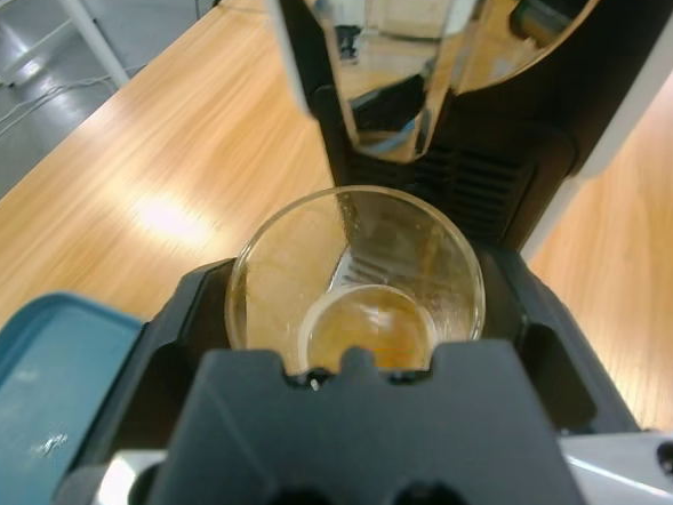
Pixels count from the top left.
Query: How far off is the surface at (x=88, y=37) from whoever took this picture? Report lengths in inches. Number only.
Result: 50.2
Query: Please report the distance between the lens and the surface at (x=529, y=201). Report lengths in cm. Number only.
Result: 11.6
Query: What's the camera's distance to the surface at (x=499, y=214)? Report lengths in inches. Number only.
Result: 5.0
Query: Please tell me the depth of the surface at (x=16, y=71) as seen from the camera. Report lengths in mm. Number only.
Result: 2028
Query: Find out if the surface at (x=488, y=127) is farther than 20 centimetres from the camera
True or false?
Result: false
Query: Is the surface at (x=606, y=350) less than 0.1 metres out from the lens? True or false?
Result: false
